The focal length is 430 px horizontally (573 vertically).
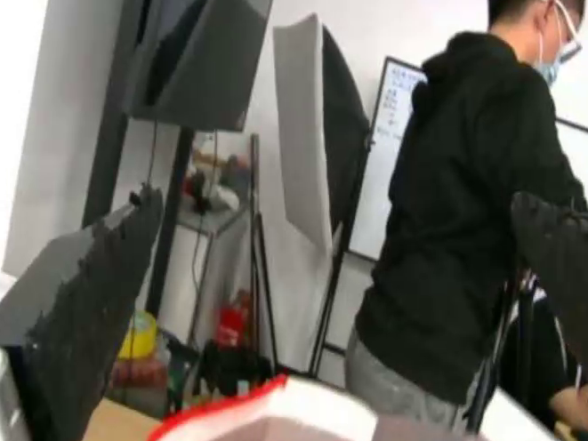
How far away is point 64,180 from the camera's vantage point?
0.93m

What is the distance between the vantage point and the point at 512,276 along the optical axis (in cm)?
90.9

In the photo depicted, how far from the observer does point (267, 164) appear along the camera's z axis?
2679 millimetres

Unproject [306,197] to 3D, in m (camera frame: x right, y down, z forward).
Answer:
(0.052, -0.072, 1.810)

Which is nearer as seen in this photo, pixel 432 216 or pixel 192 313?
pixel 432 216

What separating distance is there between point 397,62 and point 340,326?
126.2 cm

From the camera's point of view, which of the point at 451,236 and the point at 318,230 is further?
the point at 318,230

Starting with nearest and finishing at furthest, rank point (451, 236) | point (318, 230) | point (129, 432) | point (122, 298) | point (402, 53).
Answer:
point (122, 298) < point (129, 432) < point (451, 236) < point (318, 230) < point (402, 53)

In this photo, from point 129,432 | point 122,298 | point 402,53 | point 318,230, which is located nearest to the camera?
point 122,298

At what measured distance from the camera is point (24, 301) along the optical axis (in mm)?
83

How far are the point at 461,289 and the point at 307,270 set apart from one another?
1854 millimetres

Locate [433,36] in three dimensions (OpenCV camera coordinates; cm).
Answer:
(84.6, -83.7, 256.6)

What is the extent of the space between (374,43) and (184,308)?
1.63 meters

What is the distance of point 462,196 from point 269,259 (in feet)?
6.36

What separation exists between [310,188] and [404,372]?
0.89 meters

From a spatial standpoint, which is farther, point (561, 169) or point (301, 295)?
point (301, 295)

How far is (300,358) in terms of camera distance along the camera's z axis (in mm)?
2803

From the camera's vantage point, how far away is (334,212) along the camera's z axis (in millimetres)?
1740

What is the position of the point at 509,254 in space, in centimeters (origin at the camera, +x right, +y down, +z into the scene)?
(45.2, 5.4, 89.3)

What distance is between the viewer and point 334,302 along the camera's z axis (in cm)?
274.2

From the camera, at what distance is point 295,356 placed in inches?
110.32

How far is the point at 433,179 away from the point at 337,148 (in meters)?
0.79

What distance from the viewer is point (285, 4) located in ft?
8.57
